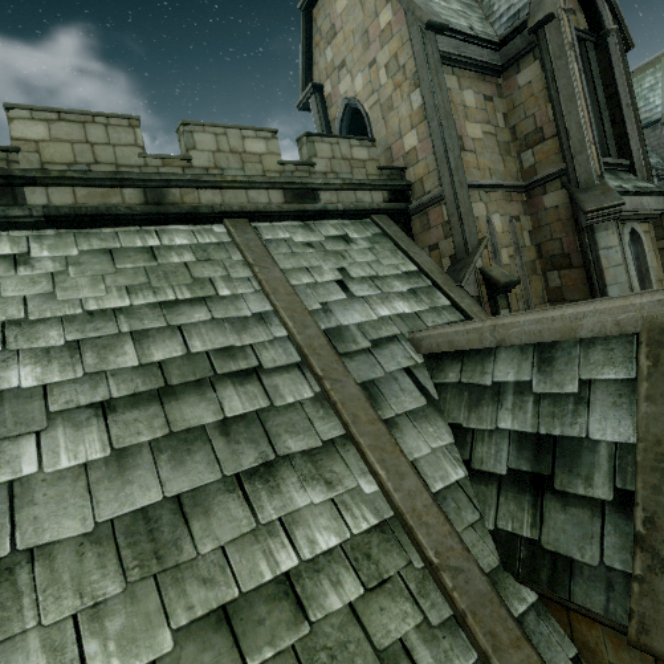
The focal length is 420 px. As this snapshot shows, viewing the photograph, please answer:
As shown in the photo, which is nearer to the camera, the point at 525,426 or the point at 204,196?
the point at 525,426

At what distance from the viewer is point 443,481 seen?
6.17 m

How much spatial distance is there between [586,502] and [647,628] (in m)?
1.23

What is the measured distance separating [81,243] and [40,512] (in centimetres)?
512

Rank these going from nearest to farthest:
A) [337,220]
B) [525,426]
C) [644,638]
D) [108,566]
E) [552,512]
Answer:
[644,638] → [108,566] → [552,512] → [525,426] → [337,220]

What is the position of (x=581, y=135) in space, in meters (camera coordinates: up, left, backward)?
(5.09, -6.47, -10.40)

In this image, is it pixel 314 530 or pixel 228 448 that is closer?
pixel 314 530

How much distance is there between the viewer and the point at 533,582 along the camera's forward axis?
5.03 metres

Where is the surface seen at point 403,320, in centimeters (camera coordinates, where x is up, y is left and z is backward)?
(25, -152, -876)

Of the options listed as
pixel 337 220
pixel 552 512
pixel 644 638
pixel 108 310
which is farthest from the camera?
pixel 337 220

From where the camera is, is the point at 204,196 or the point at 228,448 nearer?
the point at 228,448

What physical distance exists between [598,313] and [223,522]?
517cm

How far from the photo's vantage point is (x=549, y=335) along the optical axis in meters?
5.61

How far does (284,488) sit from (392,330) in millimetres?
3939

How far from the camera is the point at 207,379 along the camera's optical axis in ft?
21.6

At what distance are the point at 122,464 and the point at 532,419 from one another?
5277 millimetres

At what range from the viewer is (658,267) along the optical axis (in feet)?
39.1

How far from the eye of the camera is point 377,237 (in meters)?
11.1

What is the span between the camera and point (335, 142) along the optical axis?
444 inches

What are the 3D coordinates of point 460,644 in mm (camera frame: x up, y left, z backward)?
(-3483, -1445, -4712)

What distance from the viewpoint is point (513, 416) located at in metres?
5.89

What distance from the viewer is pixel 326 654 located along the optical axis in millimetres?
4425

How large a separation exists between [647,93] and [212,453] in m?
38.8
